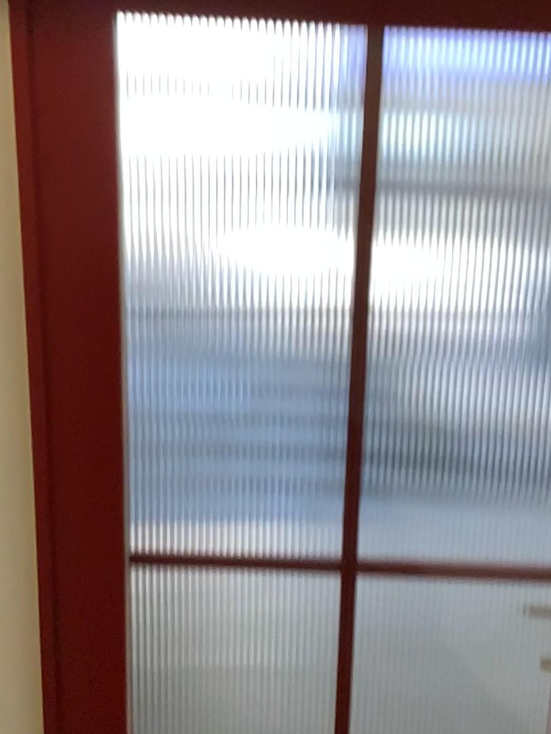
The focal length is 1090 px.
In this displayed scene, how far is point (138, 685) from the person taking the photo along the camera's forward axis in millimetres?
3349

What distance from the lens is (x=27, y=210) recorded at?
163cm

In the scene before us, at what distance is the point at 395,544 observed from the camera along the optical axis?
111 inches

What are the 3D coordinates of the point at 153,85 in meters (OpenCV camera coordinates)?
(-0.18, -0.41, 1.60)

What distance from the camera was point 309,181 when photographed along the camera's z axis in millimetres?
1660

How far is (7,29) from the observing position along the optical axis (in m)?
1.53

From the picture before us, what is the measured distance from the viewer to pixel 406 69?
63.0 inches

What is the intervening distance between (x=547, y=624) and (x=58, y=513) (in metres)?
0.87

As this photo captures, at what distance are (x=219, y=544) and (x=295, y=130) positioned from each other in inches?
27.8

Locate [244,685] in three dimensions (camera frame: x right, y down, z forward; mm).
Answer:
(-94, 966, 3301)

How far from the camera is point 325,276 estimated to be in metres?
1.72

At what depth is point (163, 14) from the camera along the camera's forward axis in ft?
5.07

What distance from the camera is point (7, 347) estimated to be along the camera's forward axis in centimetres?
159

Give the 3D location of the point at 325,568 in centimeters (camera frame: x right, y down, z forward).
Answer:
(9, 35, 189)
